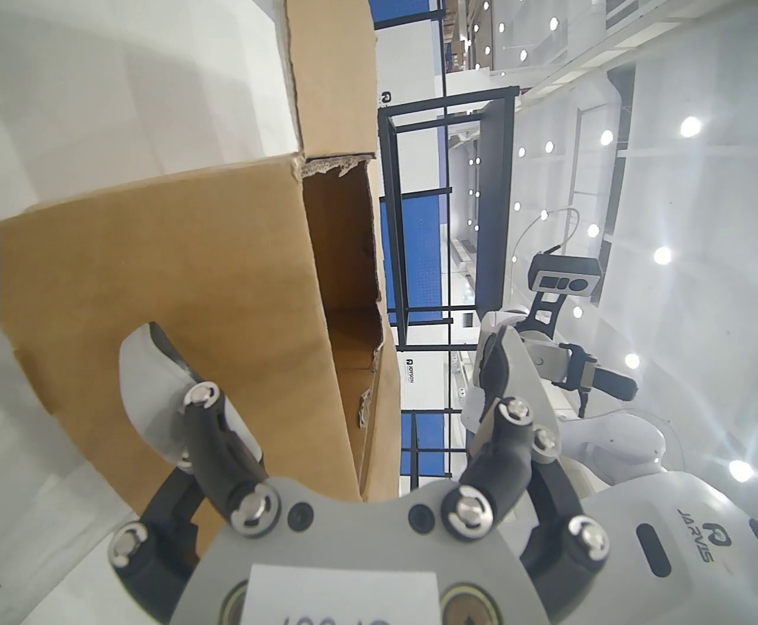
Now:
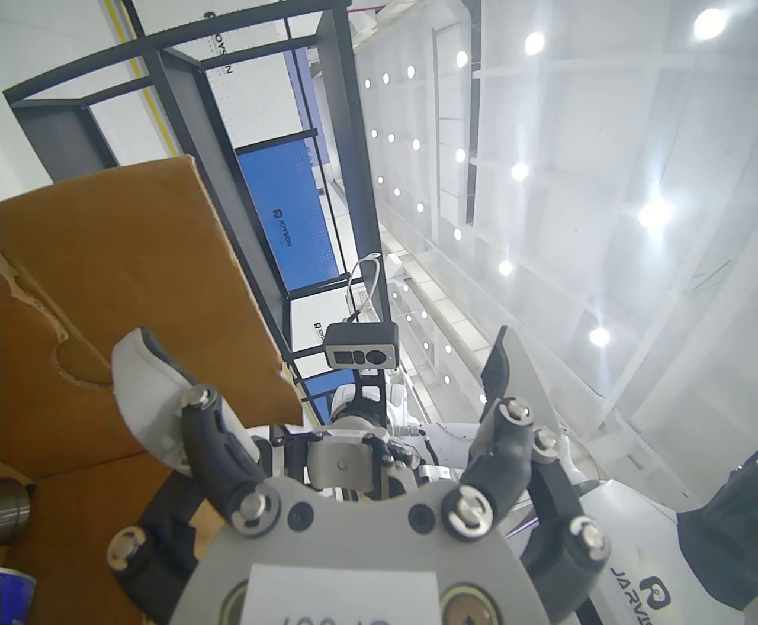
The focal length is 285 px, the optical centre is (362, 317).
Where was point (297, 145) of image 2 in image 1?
[429, 200]
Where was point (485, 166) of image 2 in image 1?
[621, 244]
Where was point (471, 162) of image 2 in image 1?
[605, 239]
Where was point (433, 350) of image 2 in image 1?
hidden
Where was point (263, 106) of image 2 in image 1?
[412, 167]
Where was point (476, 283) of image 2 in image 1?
hidden
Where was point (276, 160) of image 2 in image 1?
[412, 210]
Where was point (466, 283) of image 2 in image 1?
hidden
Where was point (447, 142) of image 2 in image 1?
[580, 216]
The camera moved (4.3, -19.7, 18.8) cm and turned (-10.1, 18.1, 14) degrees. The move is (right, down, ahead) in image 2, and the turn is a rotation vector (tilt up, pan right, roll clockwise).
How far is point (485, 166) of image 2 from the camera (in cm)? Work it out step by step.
Same point in image 1: (621, 244)
Lens distortion: too large to triangulate
Depth ≈ 489.1 cm
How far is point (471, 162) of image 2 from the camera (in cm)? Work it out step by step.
Same point in image 1: (605, 239)
Lens distortion: too large to triangulate
Depth ≈ 506.8 cm
